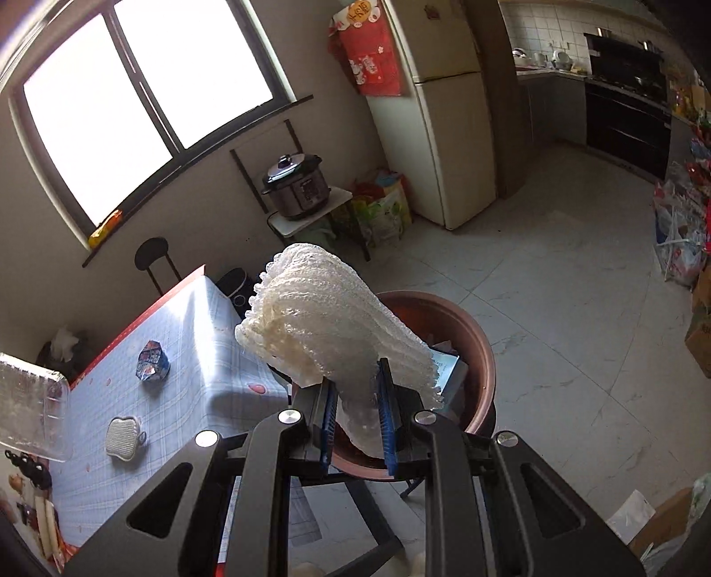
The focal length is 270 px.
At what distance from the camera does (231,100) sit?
1135 mm

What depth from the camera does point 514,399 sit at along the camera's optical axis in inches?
32.01

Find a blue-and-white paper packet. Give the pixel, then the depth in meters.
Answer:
[447,362], 0.317 meters

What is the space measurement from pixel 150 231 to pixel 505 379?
177.6cm

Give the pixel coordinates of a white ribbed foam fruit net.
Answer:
(329, 324)

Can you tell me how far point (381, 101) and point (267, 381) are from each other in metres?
1.399

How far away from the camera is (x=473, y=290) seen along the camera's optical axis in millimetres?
1183

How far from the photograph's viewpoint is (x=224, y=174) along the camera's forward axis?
1.218 metres

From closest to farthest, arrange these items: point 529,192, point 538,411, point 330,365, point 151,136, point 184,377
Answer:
point 330,365
point 184,377
point 538,411
point 151,136
point 529,192

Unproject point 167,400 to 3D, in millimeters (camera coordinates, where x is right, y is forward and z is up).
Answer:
(-319, 364, -181)

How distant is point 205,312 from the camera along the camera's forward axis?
0.466 meters

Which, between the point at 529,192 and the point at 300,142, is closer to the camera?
the point at 300,142

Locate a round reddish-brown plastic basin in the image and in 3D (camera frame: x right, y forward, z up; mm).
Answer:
(482, 355), at (153, 294, -72)

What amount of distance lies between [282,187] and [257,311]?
44.15 inches

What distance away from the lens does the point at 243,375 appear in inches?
14.40

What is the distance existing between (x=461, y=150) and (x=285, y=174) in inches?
34.26

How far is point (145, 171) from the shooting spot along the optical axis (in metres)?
1.056

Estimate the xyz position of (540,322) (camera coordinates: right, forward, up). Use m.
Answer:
(0.783, 0.953, -0.116)

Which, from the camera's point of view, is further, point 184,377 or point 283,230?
point 283,230

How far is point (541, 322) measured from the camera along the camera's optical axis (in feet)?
3.117
